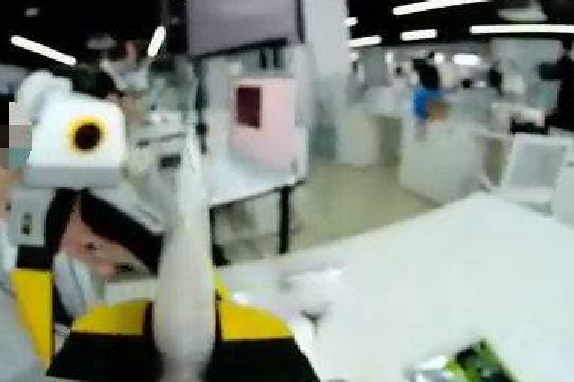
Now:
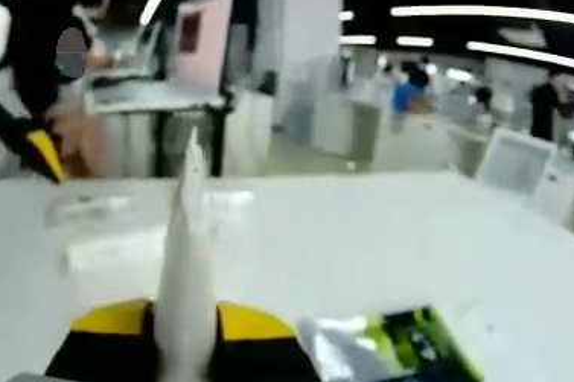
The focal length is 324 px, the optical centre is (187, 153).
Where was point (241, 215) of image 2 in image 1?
[337, 290]
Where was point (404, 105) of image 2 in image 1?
[424, 112]
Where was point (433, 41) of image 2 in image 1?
[436, 32]
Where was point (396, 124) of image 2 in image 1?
[419, 131]
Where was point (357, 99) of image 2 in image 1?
[377, 111]
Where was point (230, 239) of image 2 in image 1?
[340, 315]
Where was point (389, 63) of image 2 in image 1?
[397, 61]
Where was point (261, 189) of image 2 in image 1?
[345, 260]
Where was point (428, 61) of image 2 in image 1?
[435, 53]
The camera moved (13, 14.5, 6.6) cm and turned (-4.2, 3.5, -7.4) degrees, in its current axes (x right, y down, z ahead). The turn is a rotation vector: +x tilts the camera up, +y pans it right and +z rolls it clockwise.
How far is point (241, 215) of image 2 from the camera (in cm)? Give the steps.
In image 1: (337, 290)
Lens distortion: too large to triangulate
Estimated depth ≈ 46.6 cm
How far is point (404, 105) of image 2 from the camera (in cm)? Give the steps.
In image 1: (424, 112)
Lens distortion: too large to triangulate
Estimated depth ≈ 238.4 cm
